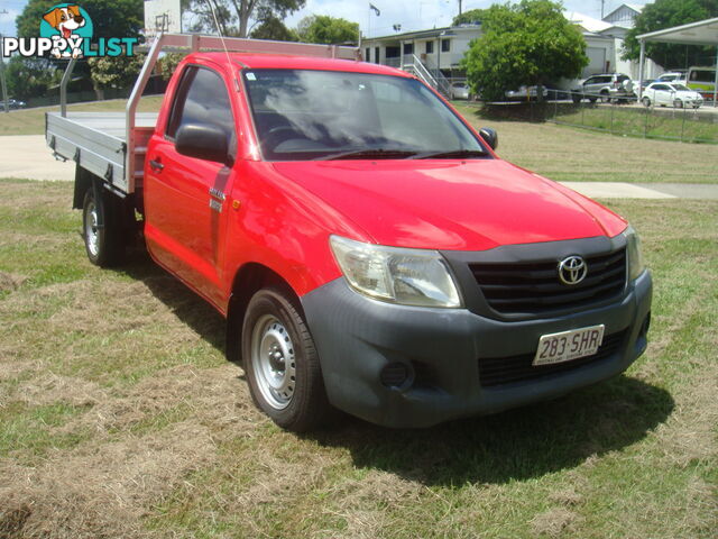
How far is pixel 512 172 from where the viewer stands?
422 cm

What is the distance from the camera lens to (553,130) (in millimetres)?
31000

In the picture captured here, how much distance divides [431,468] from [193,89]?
2995 mm

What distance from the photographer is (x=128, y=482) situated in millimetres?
3111

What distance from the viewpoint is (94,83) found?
56969 mm

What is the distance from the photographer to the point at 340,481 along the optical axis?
3.18m

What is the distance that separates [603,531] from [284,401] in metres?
1.56

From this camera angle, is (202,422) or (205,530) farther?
(202,422)

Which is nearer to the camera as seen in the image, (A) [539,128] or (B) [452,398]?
(B) [452,398]

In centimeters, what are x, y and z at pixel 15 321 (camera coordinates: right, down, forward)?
(-242, 37, 520)

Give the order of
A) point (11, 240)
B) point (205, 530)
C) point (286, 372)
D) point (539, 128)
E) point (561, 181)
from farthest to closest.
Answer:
point (539, 128), point (561, 181), point (11, 240), point (286, 372), point (205, 530)

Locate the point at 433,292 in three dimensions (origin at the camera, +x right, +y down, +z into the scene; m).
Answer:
(0.30, 0.09, 3.01)

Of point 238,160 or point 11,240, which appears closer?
point 238,160

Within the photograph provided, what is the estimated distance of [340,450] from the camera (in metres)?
3.46

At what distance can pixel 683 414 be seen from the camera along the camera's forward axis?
12.8 ft

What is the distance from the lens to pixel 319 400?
132 inches

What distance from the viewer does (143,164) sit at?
554 cm

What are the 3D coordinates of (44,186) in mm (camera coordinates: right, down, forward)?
(-4865, -1275, 11422)

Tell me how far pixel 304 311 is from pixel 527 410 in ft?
4.80

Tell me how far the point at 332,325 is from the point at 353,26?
3193 inches

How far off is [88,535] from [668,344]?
3808 millimetres

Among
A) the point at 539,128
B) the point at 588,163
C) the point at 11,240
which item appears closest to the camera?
the point at 11,240

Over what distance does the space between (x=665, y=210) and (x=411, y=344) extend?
837cm
